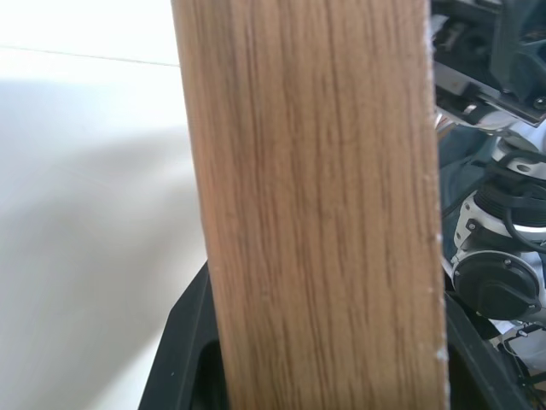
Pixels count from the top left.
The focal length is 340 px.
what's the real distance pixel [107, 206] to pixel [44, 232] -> 4.4 centimeters
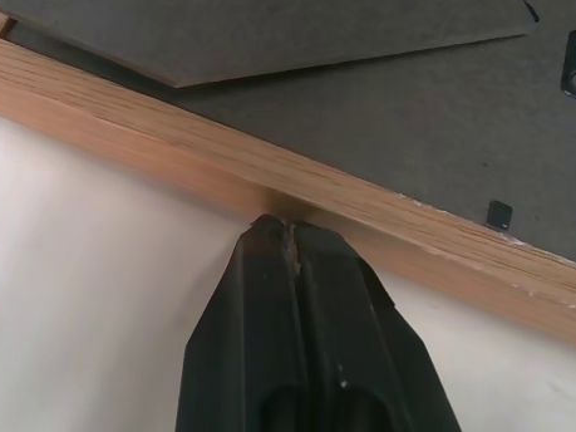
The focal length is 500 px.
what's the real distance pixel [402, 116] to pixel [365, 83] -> 1.0 centimeters
